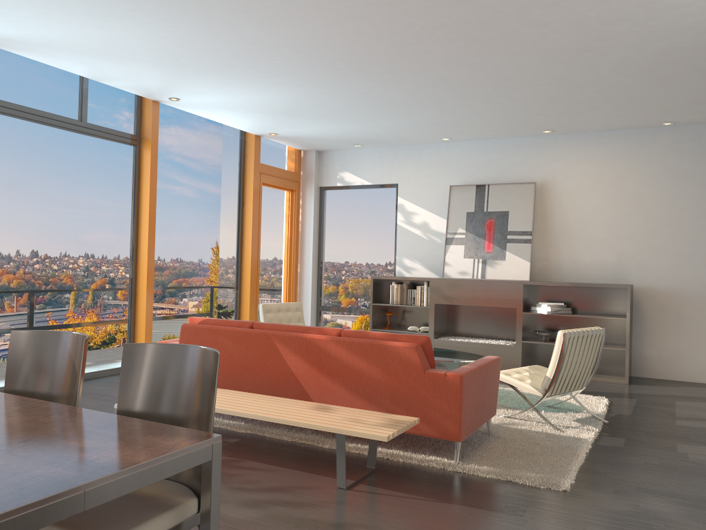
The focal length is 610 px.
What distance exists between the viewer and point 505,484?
371 centimetres

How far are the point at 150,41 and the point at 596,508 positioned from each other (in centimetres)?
478

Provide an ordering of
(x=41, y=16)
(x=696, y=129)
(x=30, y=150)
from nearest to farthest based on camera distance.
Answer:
(x=41, y=16) < (x=30, y=150) < (x=696, y=129)

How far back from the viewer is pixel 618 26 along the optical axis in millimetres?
4590

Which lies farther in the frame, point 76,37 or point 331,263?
point 331,263

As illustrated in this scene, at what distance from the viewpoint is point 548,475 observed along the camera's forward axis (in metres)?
3.78

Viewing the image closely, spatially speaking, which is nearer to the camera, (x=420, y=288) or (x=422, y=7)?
(x=422, y=7)

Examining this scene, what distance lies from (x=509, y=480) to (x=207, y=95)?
511 centimetres

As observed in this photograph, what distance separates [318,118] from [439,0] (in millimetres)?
3634

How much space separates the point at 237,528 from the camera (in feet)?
9.76

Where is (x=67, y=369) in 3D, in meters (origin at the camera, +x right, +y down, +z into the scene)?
(-1.25, 0.48, 2.67)

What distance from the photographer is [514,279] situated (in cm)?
810

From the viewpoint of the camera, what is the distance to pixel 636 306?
7.76 meters

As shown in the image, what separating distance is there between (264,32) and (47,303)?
349 centimetres

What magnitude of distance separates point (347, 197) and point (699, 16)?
238 inches

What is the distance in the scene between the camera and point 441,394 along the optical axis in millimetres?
3906

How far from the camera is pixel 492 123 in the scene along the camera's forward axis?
25.4 feet

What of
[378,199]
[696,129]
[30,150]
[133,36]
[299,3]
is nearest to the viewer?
[299,3]

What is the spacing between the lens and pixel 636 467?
4.09 meters

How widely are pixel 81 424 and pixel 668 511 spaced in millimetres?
3041

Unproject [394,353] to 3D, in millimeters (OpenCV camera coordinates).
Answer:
(269, 617, 4014)

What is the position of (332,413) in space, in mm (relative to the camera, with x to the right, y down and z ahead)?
(-129, 974, 3886)

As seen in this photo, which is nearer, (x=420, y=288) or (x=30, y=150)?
(x=30, y=150)
